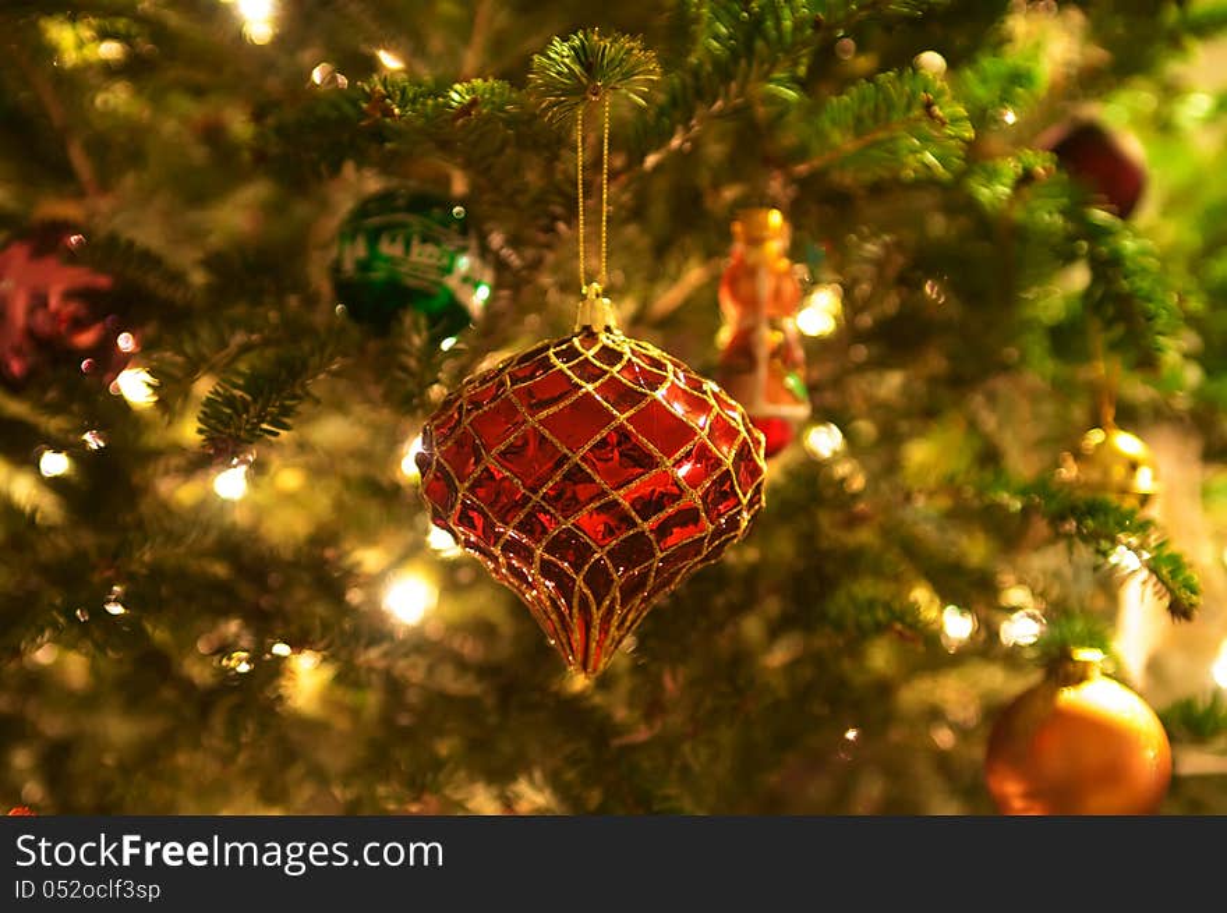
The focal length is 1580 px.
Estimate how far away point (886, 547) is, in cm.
63.2
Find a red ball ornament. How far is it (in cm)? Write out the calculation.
Position in the image: (593, 480)
Edge pixels: (420, 469), (760, 491)
Apparent span = sqrt((760 - 420)^2 + (491 - 469)^2) = 341 px
Real span ≈ 10.0 cm
Depth = focal length * real span / apparent span = 1580 * 10.0 / 341 = 46.3 cm
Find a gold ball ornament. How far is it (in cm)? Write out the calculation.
Position in the image: (1078, 747)
Edge pixels: (987, 750), (1169, 743)
Apparent span = sqrt((1169 - 987)^2 + (750 - 743)^2) = 182 px
Real span ≈ 6.2 cm
Depth = focal length * real span / apparent span = 1580 * 6.2 / 182 = 53.8 cm
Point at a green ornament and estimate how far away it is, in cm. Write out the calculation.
Position in the image: (410, 262)
Edge pixels: (340, 232), (488, 297)
Apparent span = sqrt((488 - 340)^2 + (297 - 232)^2) = 162 px
Real span ≈ 5.7 cm
Depth = focal length * real span / apparent span = 1580 * 5.7 / 162 = 55.6 cm
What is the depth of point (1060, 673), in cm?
54.7
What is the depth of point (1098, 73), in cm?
66.4
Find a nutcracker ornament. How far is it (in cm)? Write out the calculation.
Position in the image: (763, 328)
Edge pixels: (755, 211), (774, 453)
Apparent span = sqrt((774 - 755)^2 + (453 - 211)^2) = 243 px
Real span ≈ 9.0 cm
Depth = focal length * real span / apparent span = 1580 * 9.0 / 243 = 58.5 cm
